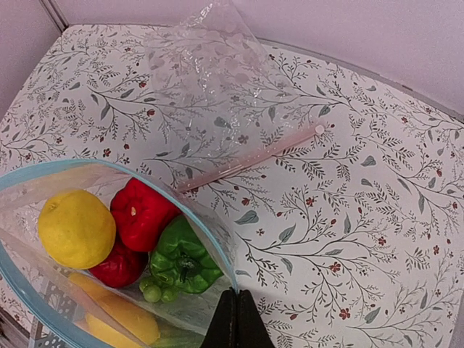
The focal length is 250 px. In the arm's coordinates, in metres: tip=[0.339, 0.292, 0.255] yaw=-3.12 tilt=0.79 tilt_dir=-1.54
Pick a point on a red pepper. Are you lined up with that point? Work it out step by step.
Red pepper: pixel (121, 268)
Spot straight below the gripper: (238, 270)
Gap right in the image: about -0.122 m
Gap up in the image: about 0.003 m
Image right, in the arm's axes = (cos(yaw), sin(yaw)) = (cos(-3.12), sin(-3.12)) = (-1.000, -0.022)
Image up, in the arm's axes = (-sin(yaw), cos(yaw)) = (0.022, -1.000)
Move = gap right * image right + gap up * image up = -0.122 * (-1.000, -0.022) + 0.003 * (0.022, -1.000) = (0.122, 0.000) m
Target = tip + move = (0.339, 0.292) + (0.122, 0.000) = (0.461, 0.292) m
Length of the move = sqrt(0.122^2 + 0.000^2) = 0.122 m
Lined up (within 0.02 m)? 0.122 >= 0.02, so no
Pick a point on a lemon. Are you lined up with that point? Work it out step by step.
Lemon: pixel (76, 224)
Spot straight below the gripper: (238, 270)
Gap right in the image: about -0.134 m
Gap up in the image: about 0.039 m
Image right, in the arm's axes = (cos(yaw), sin(yaw)) = (cos(-3.12), sin(-3.12)) = (-1.000, -0.022)
Image up, in the arm's axes = (-sin(yaw), cos(yaw)) = (0.022, -1.000)
Move = gap right * image right + gap up * image up = -0.134 * (-1.000, -0.022) + 0.039 * (0.022, -1.000) = (0.135, -0.036) m
Target = tip + move = (0.339, 0.292) + (0.135, -0.036) = (0.474, 0.256) m
Length of the move = sqrt(0.135^2 + (-0.036)^2) = 0.140 m
Lined up (within 0.02 m)? 0.140 >= 0.02, so no
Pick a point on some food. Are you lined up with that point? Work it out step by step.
Food: pixel (183, 266)
Spot straight below the gripper: (238, 270)
Gap right in the image: about -0.050 m
Gap up in the image: about 0.009 m
Image right, in the arm's axes = (cos(yaw), sin(yaw)) = (cos(-3.12), sin(-3.12)) = (-1.000, -0.022)
Image up, in the arm's axes = (-sin(yaw), cos(yaw)) = (0.022, -1.000)
Move = gap right * image right + gap up * image up = -0.050 * (-1.000, -0.022) + 0.009 * (0.022, -1.000) = (0.050, -0.008) m
Target = tip + move = (0.339, 0.292) + (0.050, -0.008) = (0.389, 0.284) m
Length of the move = sqrt(0.050^2 + (-0.008)^2) = 0.051 m
Lined up (within 0.02 m)? 0.051 >= 0.02, so no
